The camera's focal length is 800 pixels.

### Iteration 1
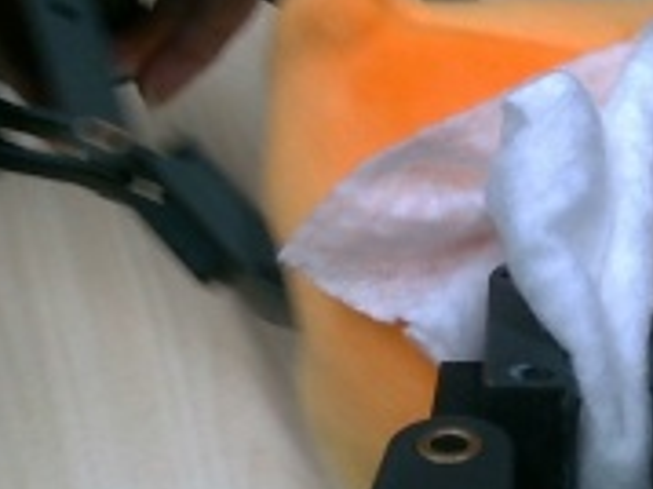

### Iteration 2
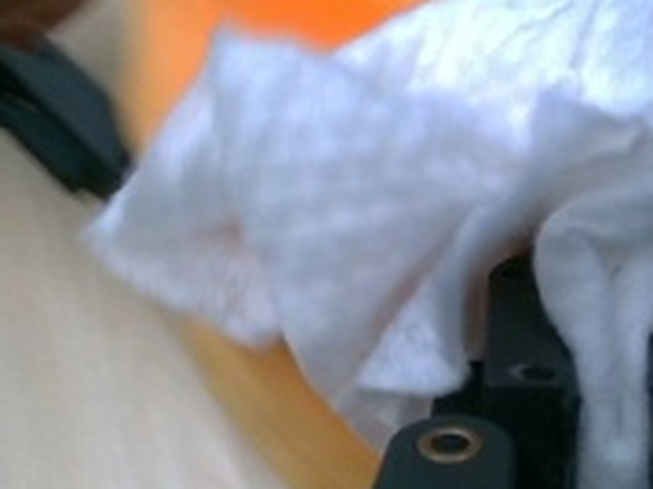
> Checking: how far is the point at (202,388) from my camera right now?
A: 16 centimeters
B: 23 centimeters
B
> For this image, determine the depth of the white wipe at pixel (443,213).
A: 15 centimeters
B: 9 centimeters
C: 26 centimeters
B
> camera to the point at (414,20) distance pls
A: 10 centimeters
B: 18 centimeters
A
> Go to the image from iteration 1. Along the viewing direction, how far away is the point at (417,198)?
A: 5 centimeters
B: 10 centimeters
B
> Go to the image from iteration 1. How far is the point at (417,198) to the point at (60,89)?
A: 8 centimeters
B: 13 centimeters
A
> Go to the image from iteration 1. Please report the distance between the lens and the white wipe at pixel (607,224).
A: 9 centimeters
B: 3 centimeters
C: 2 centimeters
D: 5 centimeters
A
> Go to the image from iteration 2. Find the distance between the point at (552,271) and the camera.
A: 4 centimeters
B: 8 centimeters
B
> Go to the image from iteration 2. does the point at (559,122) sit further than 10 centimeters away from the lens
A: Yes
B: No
B
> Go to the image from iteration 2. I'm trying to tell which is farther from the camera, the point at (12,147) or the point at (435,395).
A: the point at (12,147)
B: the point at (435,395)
A
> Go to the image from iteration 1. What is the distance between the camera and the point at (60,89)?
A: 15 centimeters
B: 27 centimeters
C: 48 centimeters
A
